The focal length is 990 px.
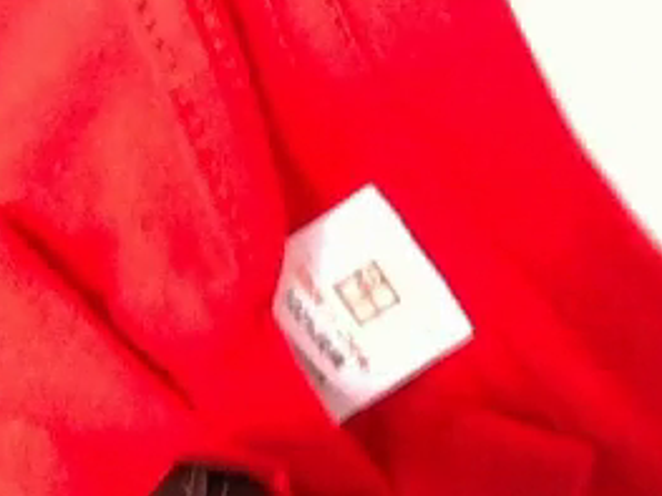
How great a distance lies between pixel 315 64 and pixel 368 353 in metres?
0.043

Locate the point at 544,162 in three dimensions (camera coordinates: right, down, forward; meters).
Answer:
(0.029, -0.011, 0.141)

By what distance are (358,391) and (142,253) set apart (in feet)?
0.132

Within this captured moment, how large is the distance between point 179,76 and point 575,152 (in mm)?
58

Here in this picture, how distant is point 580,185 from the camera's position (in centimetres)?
14.0

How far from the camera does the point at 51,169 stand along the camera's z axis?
0.161 metres

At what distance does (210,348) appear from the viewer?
0.154 m

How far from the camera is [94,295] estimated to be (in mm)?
162

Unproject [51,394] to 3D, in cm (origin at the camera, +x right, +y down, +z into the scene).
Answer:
(-4.7, 2.5, 16.2)

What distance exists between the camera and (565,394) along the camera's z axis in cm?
14.3

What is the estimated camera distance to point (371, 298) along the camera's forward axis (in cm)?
14.6

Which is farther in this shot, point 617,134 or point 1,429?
point 1,429

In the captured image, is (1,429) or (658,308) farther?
(1,429)

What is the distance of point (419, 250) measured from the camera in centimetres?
14.4

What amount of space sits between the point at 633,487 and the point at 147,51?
0.316 feet

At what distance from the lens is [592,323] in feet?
0.465

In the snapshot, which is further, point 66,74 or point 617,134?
point 66,74

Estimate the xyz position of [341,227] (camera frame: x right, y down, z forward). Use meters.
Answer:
(0.001, -0.003, 0.147)

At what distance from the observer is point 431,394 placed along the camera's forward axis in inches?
5.86

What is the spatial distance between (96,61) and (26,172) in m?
0.023

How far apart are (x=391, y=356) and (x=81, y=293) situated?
2.13 inches
